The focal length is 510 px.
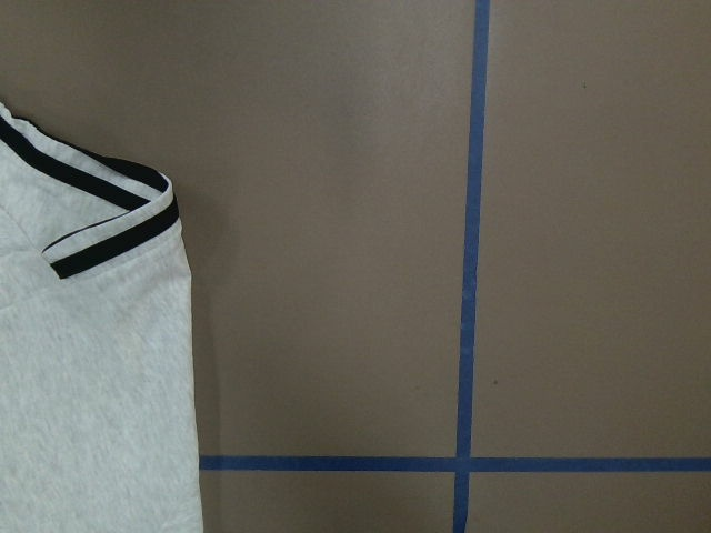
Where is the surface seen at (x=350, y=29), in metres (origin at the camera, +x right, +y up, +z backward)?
(-0.004, 0.158, -0.345)

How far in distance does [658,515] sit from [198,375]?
337mm

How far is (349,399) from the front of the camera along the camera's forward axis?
348 mm

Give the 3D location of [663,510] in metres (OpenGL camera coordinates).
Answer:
(0.219, -0.175, -0.364)

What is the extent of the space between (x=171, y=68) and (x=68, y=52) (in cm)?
6.7

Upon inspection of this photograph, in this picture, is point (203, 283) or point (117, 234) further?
point (203, 283)

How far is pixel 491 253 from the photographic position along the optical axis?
0.353 m

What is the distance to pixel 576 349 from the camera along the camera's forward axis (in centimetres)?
35.8

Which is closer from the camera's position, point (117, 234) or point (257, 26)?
point (117, 234)

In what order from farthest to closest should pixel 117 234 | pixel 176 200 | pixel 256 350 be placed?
pixel 256 350
pixel 176 200
pixel 117 234

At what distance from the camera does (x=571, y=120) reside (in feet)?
1.169

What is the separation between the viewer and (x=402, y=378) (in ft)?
1.149

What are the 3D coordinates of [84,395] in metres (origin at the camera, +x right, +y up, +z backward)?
(-0.174, -0.084, -0.329)

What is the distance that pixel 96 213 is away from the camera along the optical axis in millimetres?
332

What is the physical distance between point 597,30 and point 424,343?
0.249m

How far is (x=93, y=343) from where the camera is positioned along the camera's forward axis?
0.328 metres

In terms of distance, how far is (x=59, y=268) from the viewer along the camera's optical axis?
308 mm

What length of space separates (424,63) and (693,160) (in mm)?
203

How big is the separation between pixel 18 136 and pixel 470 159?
294 millimetres

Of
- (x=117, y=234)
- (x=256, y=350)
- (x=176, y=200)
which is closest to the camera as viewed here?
(x=117, y=234)

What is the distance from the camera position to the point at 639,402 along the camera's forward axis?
36.2cm

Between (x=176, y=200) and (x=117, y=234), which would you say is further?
(x=176, y=200)

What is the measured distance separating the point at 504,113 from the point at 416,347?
0.562 ft
